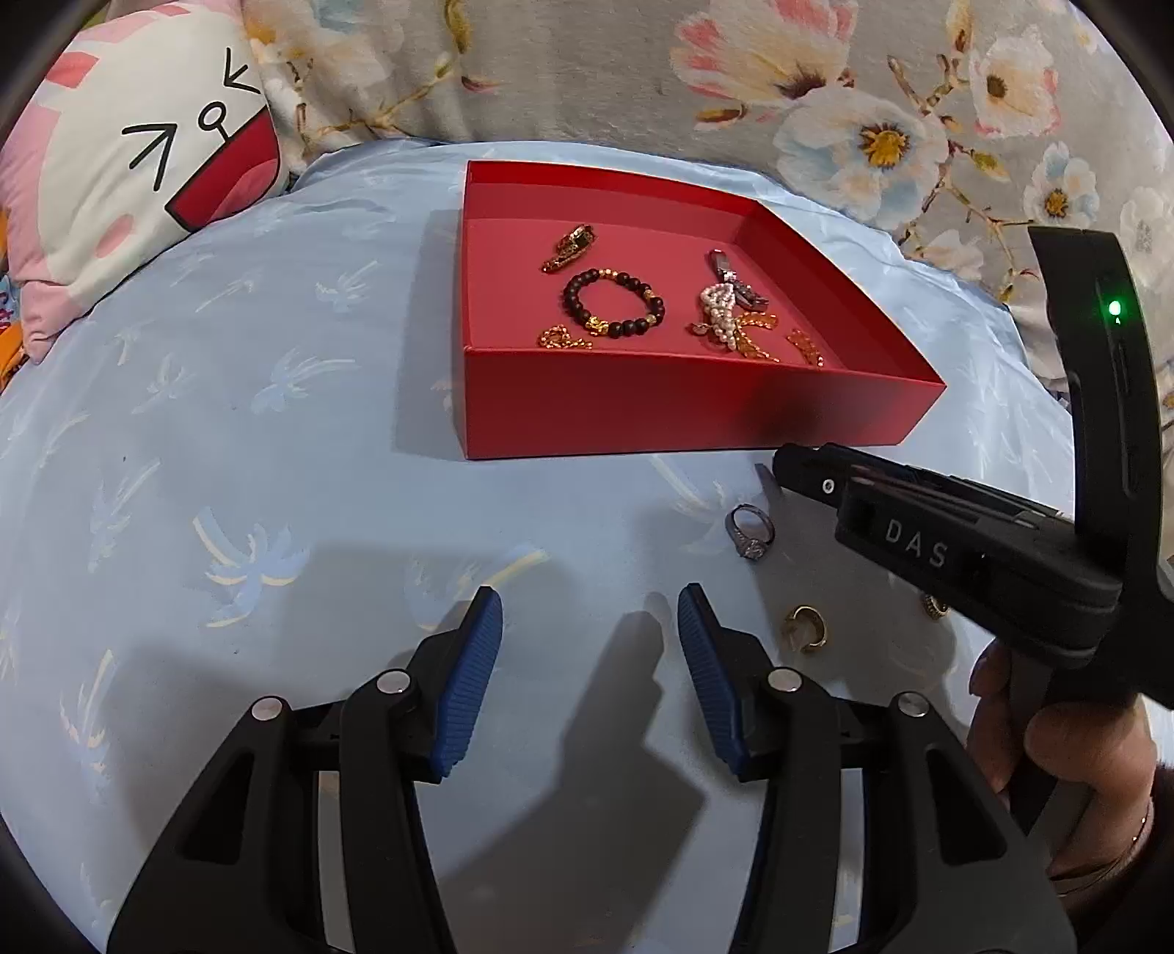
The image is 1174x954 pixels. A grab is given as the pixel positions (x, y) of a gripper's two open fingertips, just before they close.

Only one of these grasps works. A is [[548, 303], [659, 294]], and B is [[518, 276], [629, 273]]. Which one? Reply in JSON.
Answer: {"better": "A", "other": "slips"}

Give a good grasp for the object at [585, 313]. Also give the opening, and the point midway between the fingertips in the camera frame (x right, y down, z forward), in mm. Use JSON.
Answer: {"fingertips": [[542, 298], [675, 308]], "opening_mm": 79, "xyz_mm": [14, -98, 241]}

